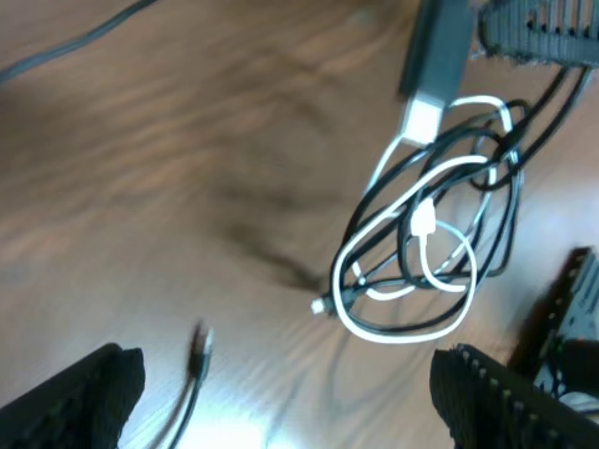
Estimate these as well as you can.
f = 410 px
Prompt: How much extra depth does the spot at (x=444, y=294) have over the spot at (x=373, y=423)? (in cm)
Response: 7.7cm

Prompt: distance from the spot at (x=373, y=423) to the spot at (x=592, y=121)? (in cm)
Response: 67.4cm

Prompt: Order the spot at (x=171, y=318) and the spot at (x=297, y=394) by distance to the camera: which is closest?
Response: The spot at (x=171, y=318)

Prompt: Depth of the spot at (x=226, y=256) from the viewer? (in cm)
Response: 30.7cm

Prompt: What's the front-to-back distance from the spot at (x=214, y=297) to the spot at (x=592, y=121), relative to the camera? (in cm)
Response: 41.9cm

